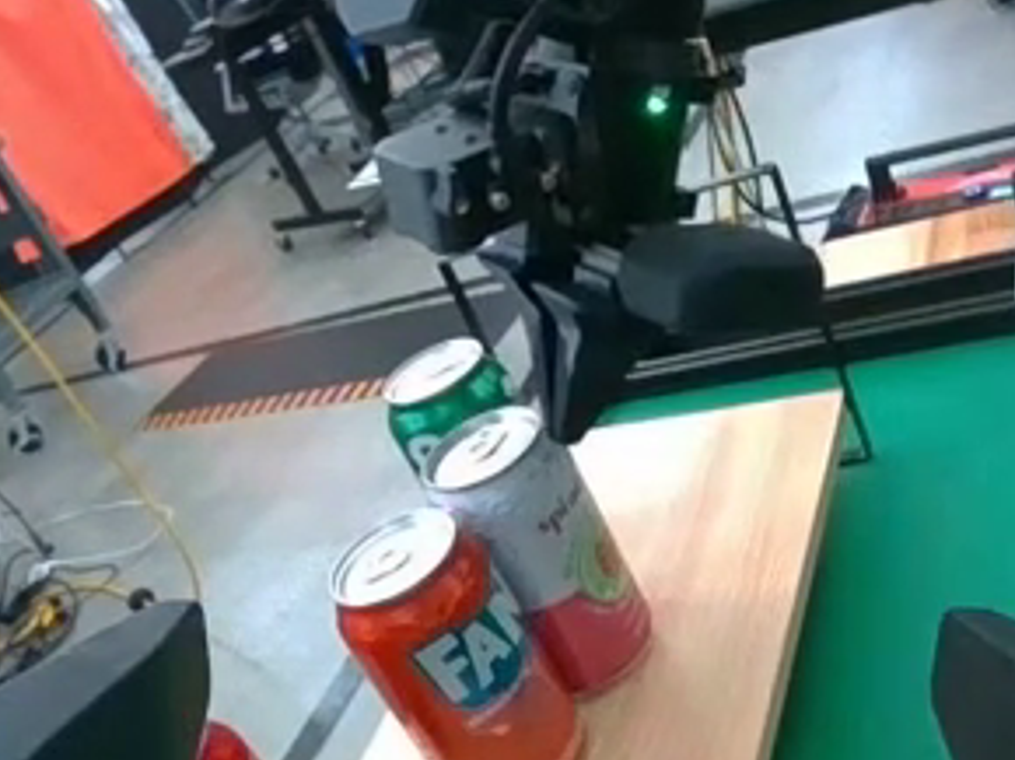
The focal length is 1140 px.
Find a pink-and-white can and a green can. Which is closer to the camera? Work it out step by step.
Pink-and-white can: at (505, 478), depth ≈ 45.3 cm
Green can: at (442, 390), depth ≈ 54.0 cm
Compare the depths: 45.3 < 54.0
Closer: pink-and-white can
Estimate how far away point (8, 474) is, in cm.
402.8
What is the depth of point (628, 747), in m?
0.472
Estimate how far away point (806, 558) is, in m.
0.521
